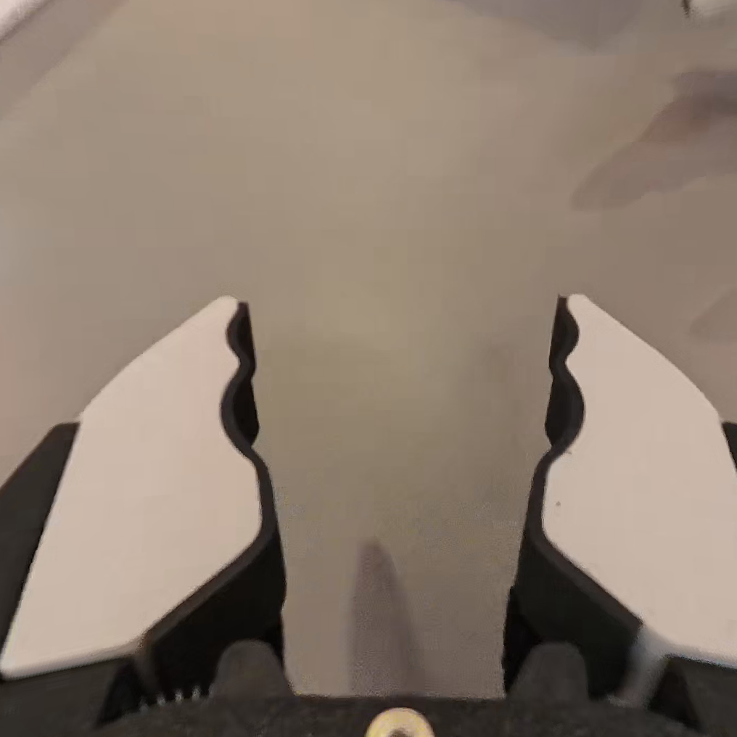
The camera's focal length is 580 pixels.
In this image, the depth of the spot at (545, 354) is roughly 220 millimetres.
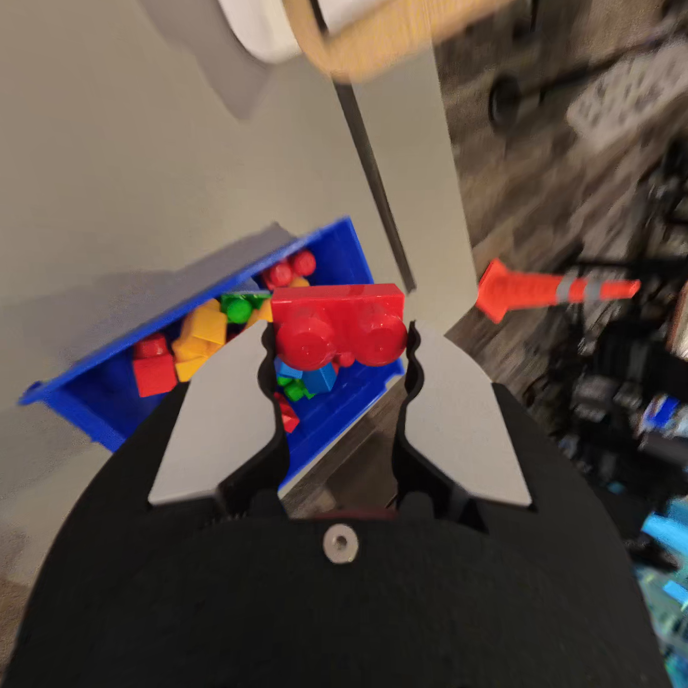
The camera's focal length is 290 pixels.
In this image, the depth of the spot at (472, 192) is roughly 1556 millimetres.
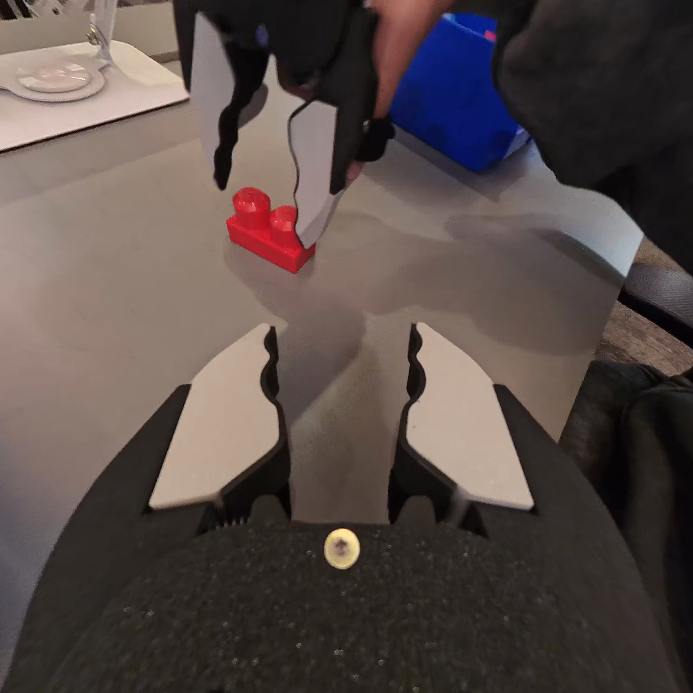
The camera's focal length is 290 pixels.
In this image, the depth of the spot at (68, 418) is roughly 160 millimetres.
